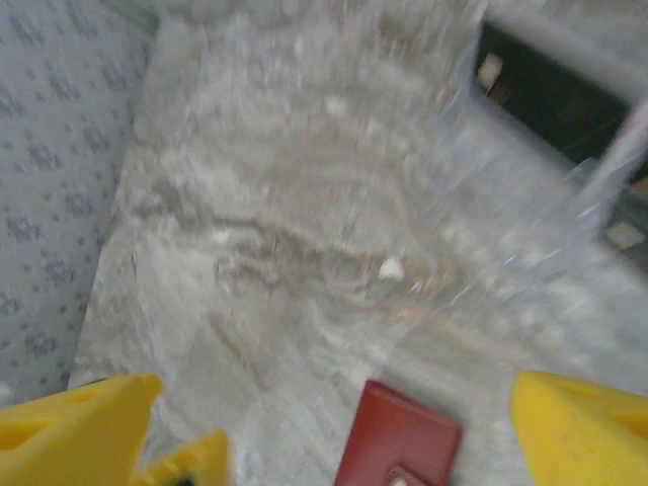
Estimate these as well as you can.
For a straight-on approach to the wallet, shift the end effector 52 millimeters to the right and 170 millimeters down.
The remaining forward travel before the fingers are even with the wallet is 117 millimeters.
